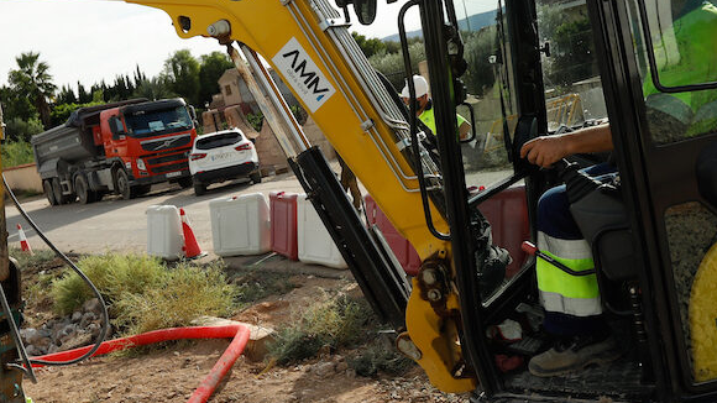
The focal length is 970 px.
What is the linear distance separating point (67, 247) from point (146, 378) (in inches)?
367

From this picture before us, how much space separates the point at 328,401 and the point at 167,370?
208 centimetres

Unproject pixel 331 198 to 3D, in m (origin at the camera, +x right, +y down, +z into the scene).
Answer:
(-0.12, -0.01, 4.51)

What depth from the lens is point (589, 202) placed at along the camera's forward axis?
3.32 m

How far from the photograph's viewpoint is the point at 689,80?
299cm

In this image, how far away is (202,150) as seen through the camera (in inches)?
908

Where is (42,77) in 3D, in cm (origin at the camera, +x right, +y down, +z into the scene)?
(-1729, -675, 5490)

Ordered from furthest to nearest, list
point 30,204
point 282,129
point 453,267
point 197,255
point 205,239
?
point 30,204
point 205,239
point 197,255
point 282,129
point 453,267

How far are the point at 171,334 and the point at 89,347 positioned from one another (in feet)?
3.17

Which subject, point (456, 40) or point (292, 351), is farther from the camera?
point (292, 351)

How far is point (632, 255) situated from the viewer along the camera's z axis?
3.23 meters

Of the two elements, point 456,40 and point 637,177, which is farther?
point 456,40

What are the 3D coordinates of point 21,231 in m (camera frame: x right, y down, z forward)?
(-5.51, 0.51, 16.23)

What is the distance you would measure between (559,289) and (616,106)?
2.72 ft

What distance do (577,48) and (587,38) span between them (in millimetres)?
86

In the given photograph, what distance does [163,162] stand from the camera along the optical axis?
82.9 ft

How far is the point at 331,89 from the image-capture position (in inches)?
168

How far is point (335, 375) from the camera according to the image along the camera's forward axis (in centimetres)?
695

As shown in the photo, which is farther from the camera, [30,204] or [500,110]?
[30,204]

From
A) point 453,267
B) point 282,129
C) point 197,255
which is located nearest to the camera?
point 453,267

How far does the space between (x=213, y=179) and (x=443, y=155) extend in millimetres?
20081

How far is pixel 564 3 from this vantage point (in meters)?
4.11

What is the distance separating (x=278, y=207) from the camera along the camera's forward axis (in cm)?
1130
